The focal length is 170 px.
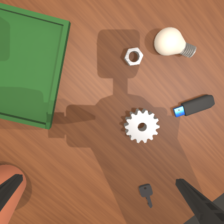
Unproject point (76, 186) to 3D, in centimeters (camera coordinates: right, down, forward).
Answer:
(-5.3, 11.1, 25.4)

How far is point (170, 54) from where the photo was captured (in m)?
0.201

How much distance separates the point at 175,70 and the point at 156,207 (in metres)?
0.205

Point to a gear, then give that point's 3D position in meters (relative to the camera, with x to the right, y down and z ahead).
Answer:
(145, 129), at (0.044, 0.023, 0.227)

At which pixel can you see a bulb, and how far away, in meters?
(172,43), 0.190 meters

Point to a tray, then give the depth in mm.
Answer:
(7,61), 208 mm

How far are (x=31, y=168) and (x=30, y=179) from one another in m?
0.019

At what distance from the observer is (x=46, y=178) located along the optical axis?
0.249 metres

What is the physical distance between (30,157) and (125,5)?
0.770 ft

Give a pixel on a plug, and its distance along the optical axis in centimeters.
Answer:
(194, 106), 22.7 centimeters

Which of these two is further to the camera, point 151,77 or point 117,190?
point 117,190

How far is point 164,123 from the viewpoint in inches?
9.45

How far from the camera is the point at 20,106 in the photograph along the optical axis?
221mm

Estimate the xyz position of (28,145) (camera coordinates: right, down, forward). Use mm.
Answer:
(-117, 47, 237)

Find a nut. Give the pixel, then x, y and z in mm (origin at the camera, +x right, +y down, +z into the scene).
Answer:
[137, 52], at (30, -72, 210)

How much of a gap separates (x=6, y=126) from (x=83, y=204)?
0.162 m

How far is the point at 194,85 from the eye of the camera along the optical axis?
9.10 inches

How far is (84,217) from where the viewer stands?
26.7 centimetres

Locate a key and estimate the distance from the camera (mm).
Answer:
(146, 193), 258 mm

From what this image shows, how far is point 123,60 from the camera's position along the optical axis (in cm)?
21.9

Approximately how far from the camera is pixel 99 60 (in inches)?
8.55
